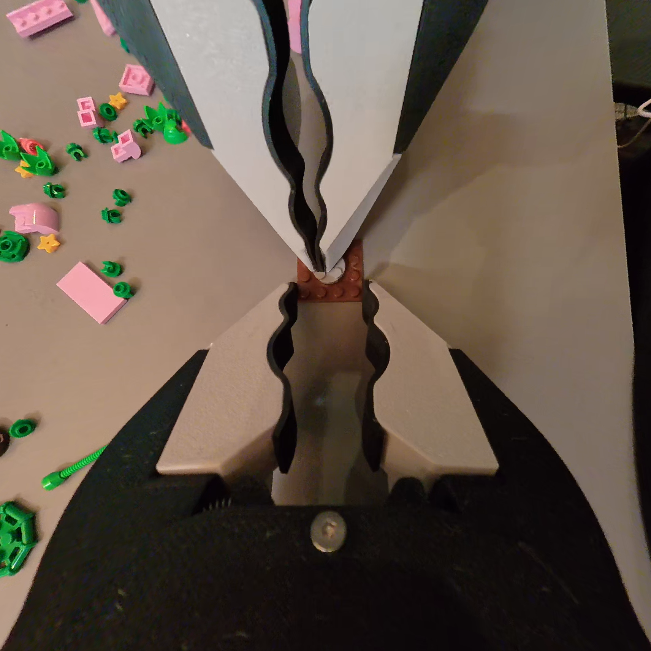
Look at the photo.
Let me know the depth of the point at x=600, y=182. Measure in inches. Round it. Reply in plain English. Estimated at 6 inches.
What's the camera depth reading for the point at x=550, y=145 in inches? Round it. Reply in plain English. The point at x=550, y=145 sits about 6 inches away.
What is the distance between the camera and the point at x=44, y=229 in inches? Round it. Reply in plain English. Maybe 6 inches.
4 inches: is the point at x=286, y=499 farther than that from the camera? yes
